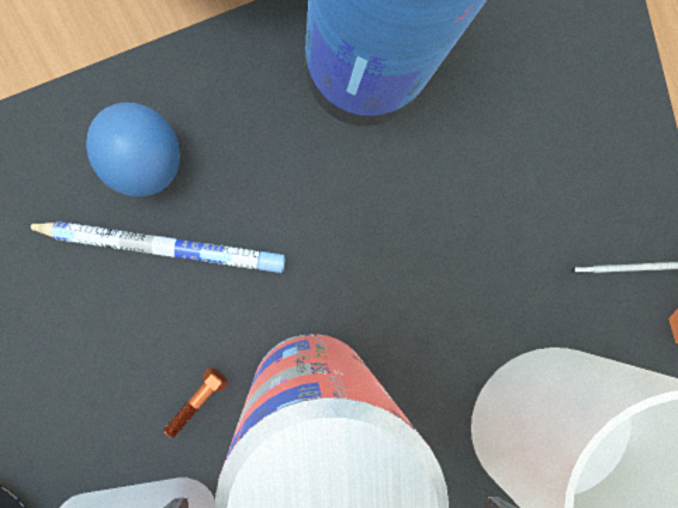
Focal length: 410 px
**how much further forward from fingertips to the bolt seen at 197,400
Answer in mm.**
It's 98 millimetres.

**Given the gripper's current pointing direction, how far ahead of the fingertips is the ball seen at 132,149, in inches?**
The ball seen at 132,149 is 2.5 inches ahead.

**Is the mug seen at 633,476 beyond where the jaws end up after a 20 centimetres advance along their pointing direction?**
No.

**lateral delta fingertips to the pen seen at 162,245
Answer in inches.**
About 3.2 inches left.

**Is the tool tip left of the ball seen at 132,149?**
No.

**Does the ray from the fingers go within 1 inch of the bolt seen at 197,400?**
No.

